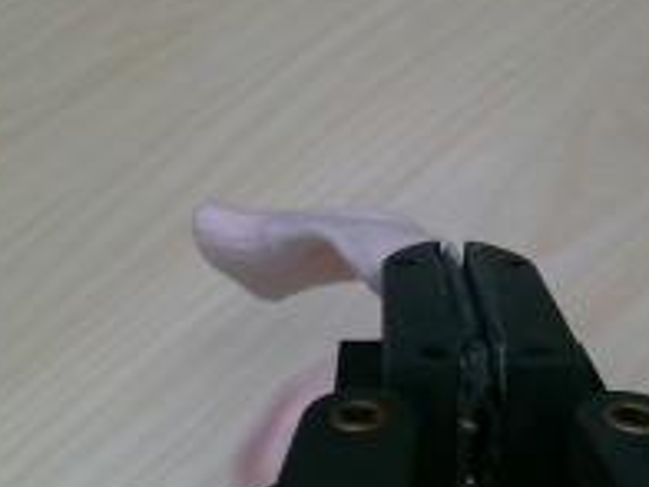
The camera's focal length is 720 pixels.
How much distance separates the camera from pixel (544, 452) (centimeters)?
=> 7.9 centimeters.
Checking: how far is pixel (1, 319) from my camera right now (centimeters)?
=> 25.3 centimeters.
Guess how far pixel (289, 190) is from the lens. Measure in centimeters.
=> 26.0 centimeters.
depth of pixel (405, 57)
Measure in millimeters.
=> 285 millimeters.
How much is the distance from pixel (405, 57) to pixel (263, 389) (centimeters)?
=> 14.3 centimeters.
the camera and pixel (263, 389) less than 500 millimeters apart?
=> Yes.
